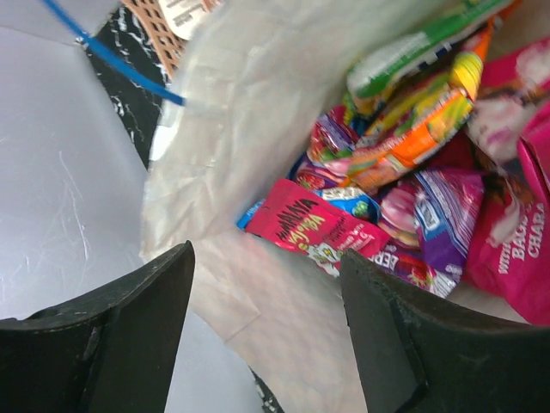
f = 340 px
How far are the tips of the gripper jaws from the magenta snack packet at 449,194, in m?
Approximately 0.146 m.

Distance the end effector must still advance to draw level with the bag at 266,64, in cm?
14.8 cm forward.

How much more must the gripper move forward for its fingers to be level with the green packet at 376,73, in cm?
Roughly 13.9 cm ahead of the tips.

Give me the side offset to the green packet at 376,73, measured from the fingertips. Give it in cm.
From here, 7.5 cm to the right.

